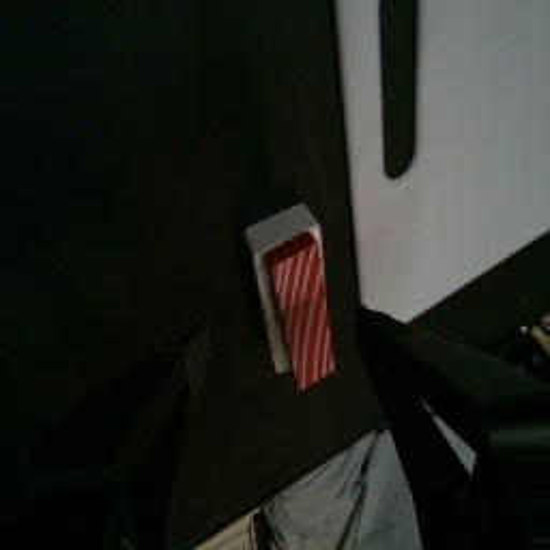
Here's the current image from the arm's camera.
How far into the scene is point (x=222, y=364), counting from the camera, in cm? 20.8
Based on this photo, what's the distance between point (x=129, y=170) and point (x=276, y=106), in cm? 6.8
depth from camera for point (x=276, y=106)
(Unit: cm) 15.3
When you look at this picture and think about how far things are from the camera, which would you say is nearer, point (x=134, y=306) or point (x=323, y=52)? point (x=323, y=52)
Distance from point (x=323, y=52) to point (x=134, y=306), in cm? 13.0
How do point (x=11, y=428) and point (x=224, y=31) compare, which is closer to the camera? point (x=224, y=31)
